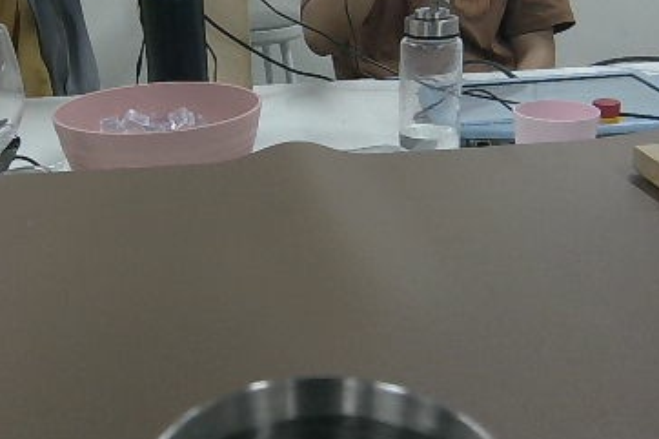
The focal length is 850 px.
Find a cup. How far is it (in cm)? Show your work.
Pixel: (541, 121)
Endpoints: (514, 122), (598, 122)
Apparent span = 598 - 514 = 84 px
Actual span ≈ 7.2 cm
Distance = focal length · actual span / apparent span = 850 · 7.2 / 84 = 72.9 cm
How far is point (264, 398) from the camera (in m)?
0.32
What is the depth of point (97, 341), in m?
0.37
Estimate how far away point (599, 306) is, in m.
0.38
